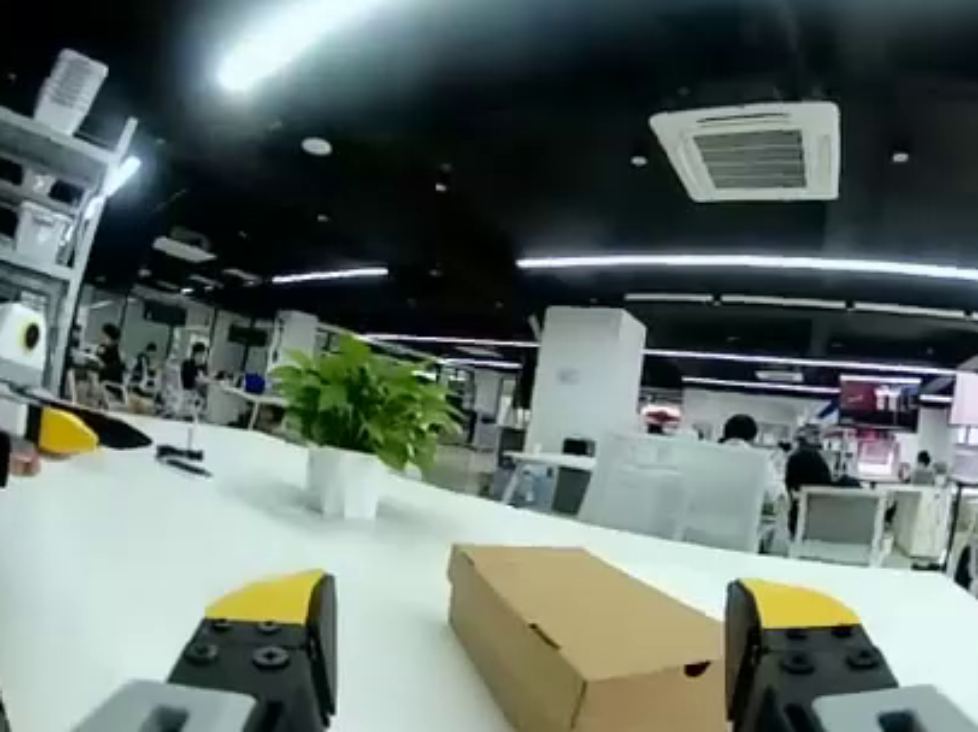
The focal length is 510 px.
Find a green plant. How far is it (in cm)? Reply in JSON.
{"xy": [355, 400], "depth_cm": 85.1}
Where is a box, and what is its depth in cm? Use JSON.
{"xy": [605, 670], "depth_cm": 24.3}
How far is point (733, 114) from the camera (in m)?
2.026
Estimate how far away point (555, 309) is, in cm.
557.7
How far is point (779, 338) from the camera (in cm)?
531.7
